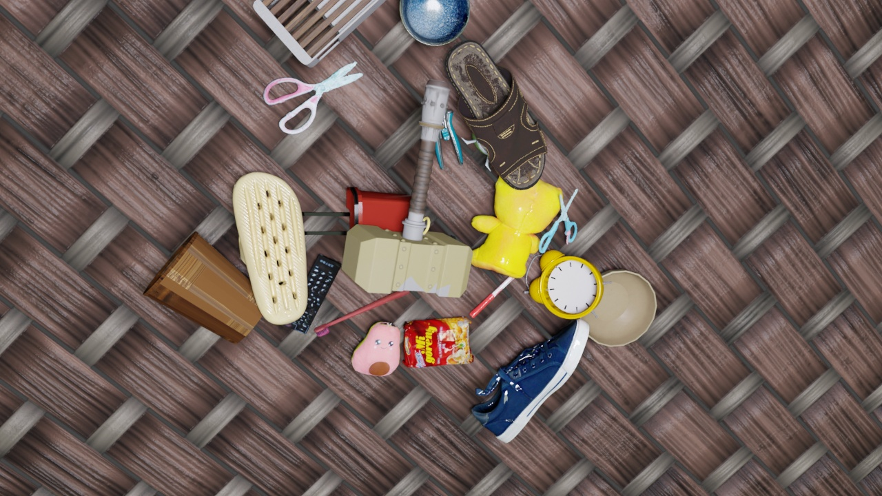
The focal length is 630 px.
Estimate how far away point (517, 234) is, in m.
1.09
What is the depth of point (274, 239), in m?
1.05
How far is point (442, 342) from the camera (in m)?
1.18
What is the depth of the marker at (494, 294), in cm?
119.8
